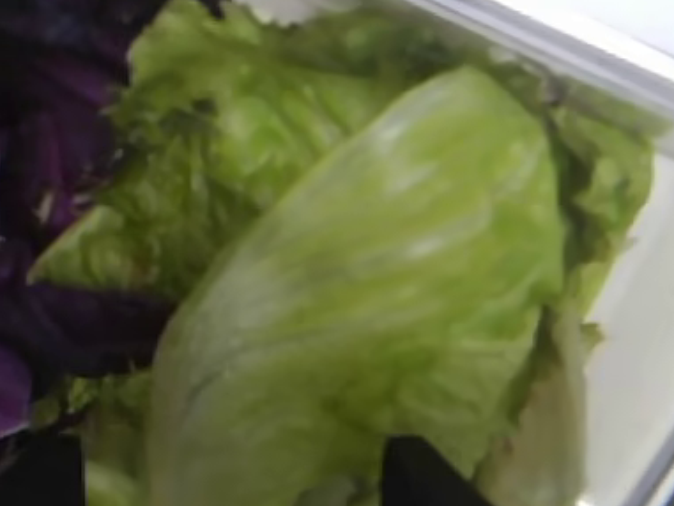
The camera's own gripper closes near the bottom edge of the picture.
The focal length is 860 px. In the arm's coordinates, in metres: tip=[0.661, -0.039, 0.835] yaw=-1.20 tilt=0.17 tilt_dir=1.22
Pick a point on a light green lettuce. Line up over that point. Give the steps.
Light green lettuce: pixel (372, 328)
Going straight down, the gripper lands at: (243, 462)
Offset right in the image ~ 0.019 m
Offset up in the image ~ 0.023 m
Image right, in the arm's axes = (cos(yaw), sin(yaw)) = (cos(-1.20), sin(-1.20)) = (0.362, -0.932)
Image up, in the arm's axes = (-sin(yaw), cos(yaw)) = (0.932, 0.362)
Move = offset right * image right + offset up * image up = 0.019 * (0.362, -0.932) + 0.023 * (0.932, 0.362) = (0.028, -0.009) m
Target = tip + move = (0.661, -0.039) + (0.028, -0.009) = (0.689, -0.048) m
Distance to move = sqrt(0.028**2 + (-0.009)**2) = 0.029 m
Lined up before the move (within 0.02 m)? 0.029 >= 0.02, so no
